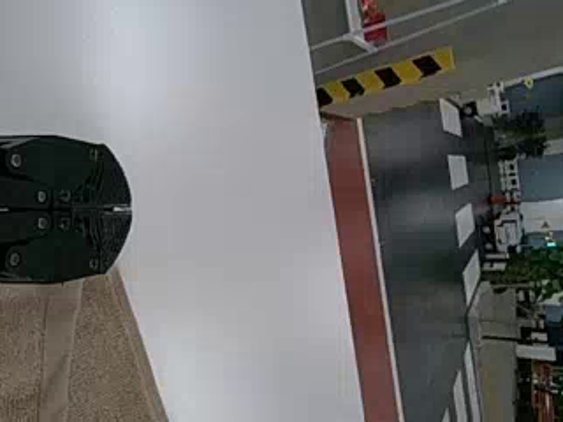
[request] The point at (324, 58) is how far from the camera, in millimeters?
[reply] 2057
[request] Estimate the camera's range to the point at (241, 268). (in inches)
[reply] 14.6
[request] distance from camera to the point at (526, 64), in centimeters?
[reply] 201.6
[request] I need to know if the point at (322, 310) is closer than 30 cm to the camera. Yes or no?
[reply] no
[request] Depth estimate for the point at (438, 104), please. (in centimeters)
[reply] 595.2
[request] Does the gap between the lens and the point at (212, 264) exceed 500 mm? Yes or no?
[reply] no
